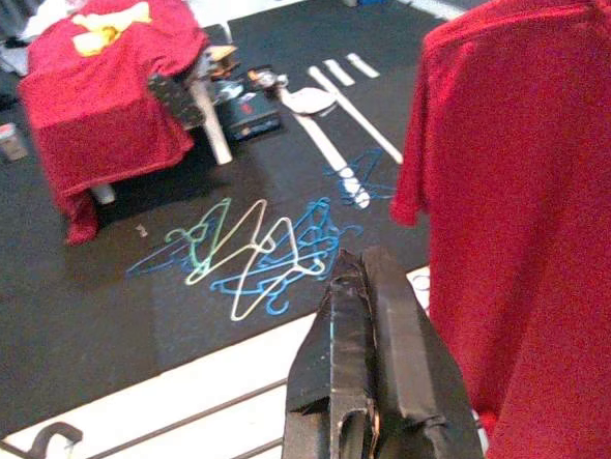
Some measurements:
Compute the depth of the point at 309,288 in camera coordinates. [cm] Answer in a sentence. From where the picture was taken, the point at 309,288 is about 109.9cm away.
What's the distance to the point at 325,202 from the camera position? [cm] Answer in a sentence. Looking through the camera, the point at 325,202 is about 132.9cm away.
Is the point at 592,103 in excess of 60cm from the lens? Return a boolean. false
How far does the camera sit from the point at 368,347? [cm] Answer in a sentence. The point at 368,347 sits 6.9cm from the camera.
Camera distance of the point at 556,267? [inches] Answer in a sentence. The range from the camera to the point at 556,267 is 16.5in.
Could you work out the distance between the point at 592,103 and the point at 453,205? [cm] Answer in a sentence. As the crow flies, the point at 592,103 to the point at 453,205 is 18.6cm.
